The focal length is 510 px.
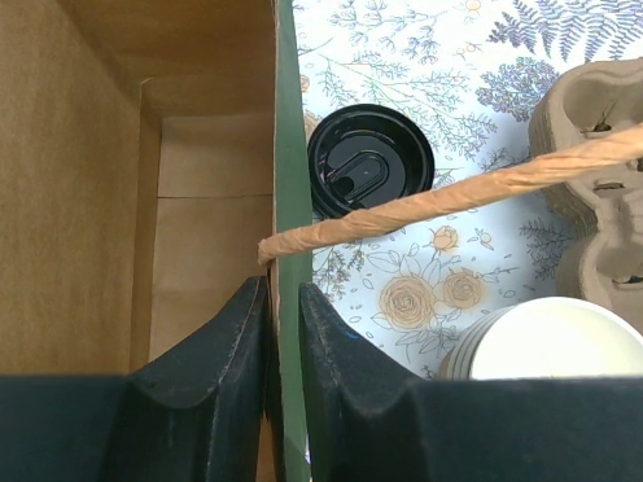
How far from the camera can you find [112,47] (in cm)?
27.7

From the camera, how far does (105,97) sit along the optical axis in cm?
27.5

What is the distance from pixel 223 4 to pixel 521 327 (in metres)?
0.21

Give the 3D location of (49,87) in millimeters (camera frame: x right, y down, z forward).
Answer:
(-125, -71, 223)

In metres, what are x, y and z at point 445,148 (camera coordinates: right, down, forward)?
(0.096, -0.073, 0.404)

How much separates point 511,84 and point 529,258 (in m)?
0.14

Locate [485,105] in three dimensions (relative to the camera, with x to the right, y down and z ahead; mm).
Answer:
(131, -108, 413)

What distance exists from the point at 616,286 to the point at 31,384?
14.81 inches

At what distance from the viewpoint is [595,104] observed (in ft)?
1.15

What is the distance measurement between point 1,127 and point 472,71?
1.152 feet

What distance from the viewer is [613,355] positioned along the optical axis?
0.25 m

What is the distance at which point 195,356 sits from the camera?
8.7 centimetres

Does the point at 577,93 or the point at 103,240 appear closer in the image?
the point at 103,240

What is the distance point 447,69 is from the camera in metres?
0.42

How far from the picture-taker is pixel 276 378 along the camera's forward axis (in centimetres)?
12.6

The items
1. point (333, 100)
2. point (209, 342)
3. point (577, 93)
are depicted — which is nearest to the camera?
point (209, 342)

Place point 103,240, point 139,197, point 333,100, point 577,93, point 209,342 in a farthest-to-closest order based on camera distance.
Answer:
point 333,100, point 577,93, point 139,197, point 103,240, point 209,342

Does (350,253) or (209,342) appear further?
(350,253)

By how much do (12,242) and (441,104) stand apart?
32.8 cm

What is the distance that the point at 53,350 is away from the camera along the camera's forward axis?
0.23 m

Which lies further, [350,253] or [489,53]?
[489,53]

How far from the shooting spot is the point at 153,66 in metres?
0.30

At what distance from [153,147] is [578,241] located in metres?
0.28
